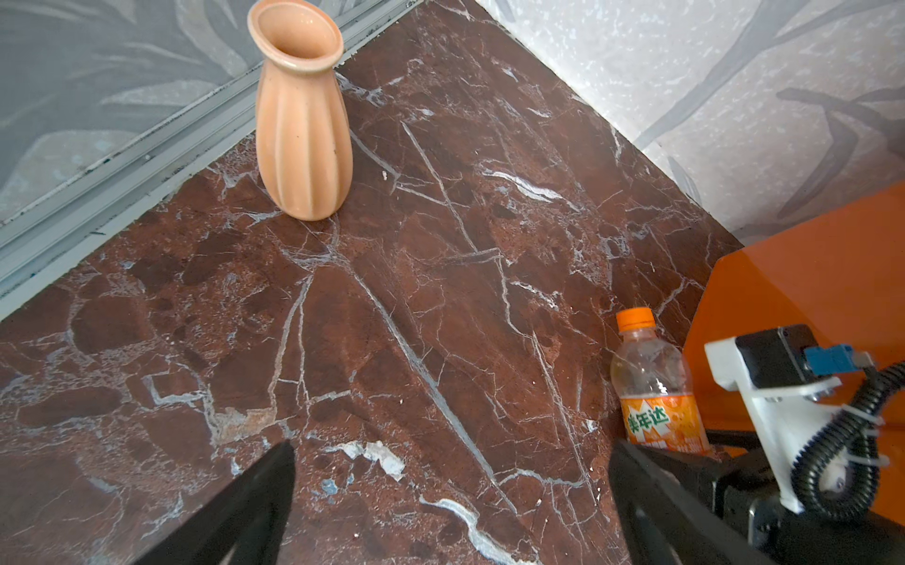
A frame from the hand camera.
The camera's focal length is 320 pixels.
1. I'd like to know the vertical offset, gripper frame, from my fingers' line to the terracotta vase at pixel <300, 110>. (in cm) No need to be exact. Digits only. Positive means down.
-9
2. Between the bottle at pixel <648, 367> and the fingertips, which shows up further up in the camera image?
the bottle at pixel <648, 367>
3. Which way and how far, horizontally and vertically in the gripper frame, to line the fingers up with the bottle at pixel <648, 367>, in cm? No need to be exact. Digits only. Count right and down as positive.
+17, +10
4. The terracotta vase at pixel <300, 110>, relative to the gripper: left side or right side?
left
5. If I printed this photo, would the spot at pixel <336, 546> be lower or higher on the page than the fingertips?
lower
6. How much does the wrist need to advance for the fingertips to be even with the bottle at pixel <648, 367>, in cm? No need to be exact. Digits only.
15
